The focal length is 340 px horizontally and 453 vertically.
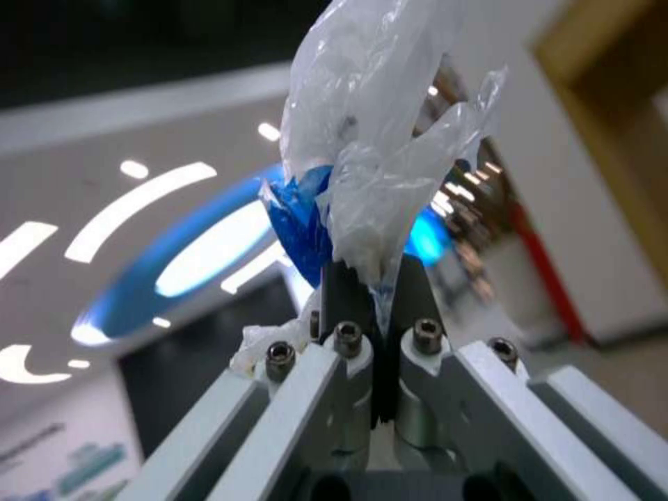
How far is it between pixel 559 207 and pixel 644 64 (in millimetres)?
713

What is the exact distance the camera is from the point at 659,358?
1159mm

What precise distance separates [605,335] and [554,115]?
26.65 inches

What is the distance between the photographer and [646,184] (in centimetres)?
64.9

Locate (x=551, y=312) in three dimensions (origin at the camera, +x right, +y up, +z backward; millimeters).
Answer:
(1075, -226, -1645)

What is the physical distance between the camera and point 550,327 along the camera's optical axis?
5.489ft

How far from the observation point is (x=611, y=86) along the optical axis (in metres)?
0.719

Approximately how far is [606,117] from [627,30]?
0.118 metres

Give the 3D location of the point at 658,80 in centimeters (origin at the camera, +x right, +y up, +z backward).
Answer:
(72.9, 28.8, -74.8)

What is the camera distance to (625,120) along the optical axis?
2.266ft

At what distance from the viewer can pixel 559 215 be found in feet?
4.437

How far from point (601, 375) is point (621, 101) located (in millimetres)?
958

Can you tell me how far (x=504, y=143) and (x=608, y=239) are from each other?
471 mm

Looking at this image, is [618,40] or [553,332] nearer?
[618,40]

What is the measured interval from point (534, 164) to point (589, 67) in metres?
0.786

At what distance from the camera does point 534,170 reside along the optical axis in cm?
139.1

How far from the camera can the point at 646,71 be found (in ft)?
2.340

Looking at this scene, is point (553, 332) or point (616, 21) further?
point (553, 332)

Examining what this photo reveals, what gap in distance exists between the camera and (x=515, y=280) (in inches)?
68.98

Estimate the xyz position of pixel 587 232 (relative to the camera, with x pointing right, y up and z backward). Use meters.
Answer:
(0.980, 0.053, -1.283)
